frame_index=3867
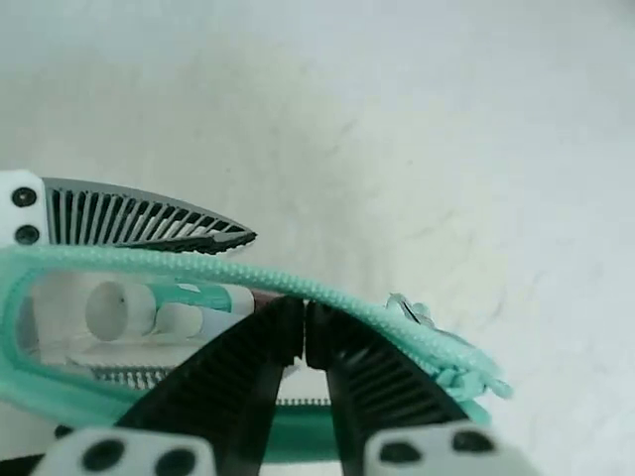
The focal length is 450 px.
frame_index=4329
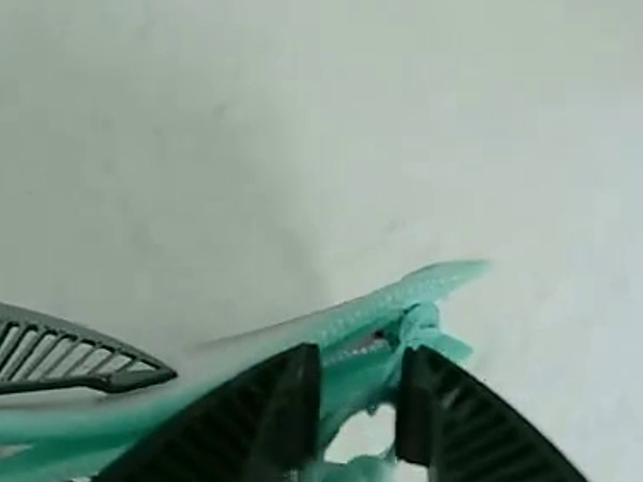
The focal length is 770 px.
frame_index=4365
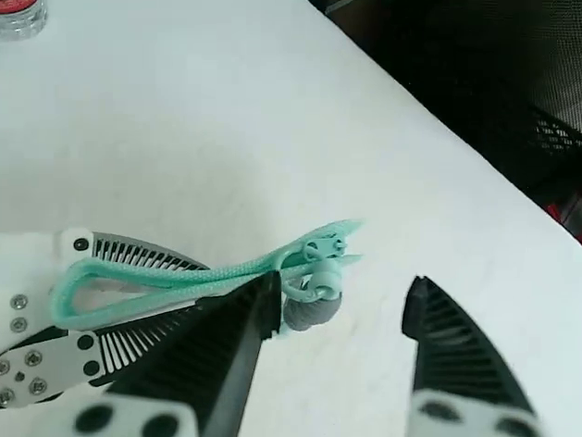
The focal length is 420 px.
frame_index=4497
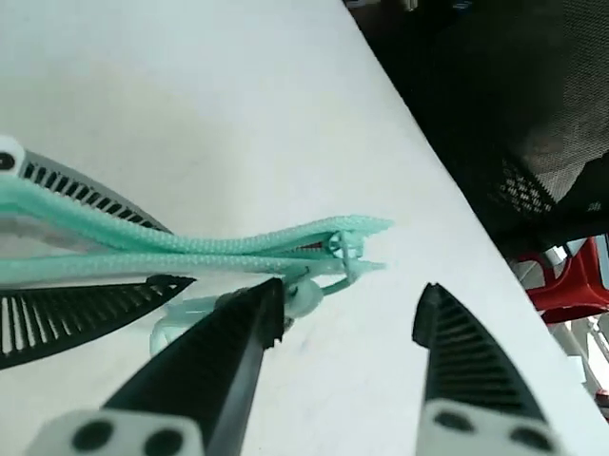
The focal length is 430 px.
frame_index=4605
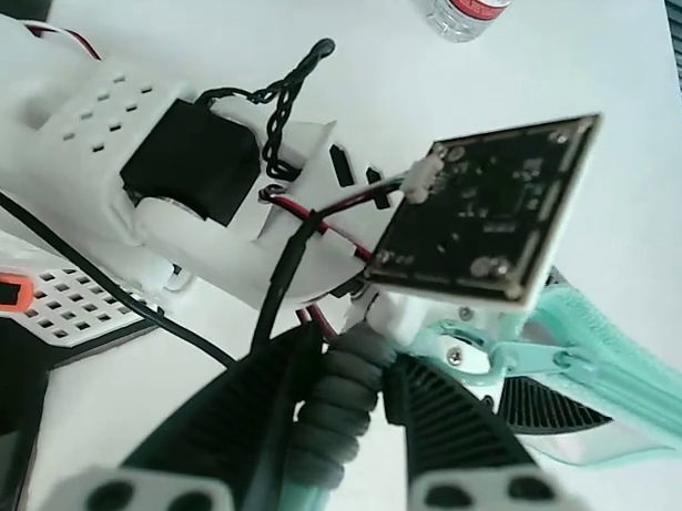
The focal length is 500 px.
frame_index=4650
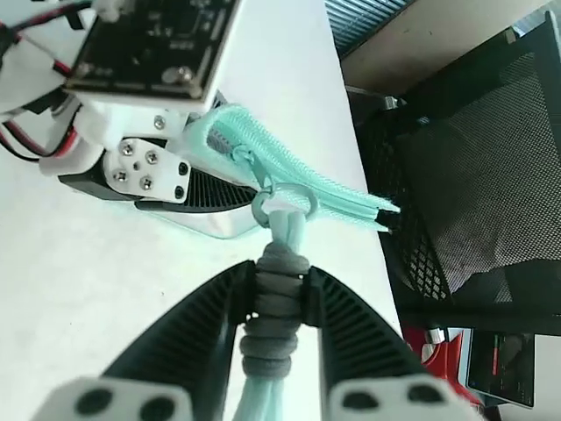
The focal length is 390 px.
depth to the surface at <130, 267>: 31 centimeters
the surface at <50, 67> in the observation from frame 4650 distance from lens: 14 centimeters
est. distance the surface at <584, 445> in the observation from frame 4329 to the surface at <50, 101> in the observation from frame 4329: 28 centimeters
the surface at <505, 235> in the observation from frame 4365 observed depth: 45 centimeters
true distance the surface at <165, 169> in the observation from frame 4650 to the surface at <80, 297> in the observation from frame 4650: 17 centimeters
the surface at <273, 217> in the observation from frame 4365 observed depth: 39 centimeters
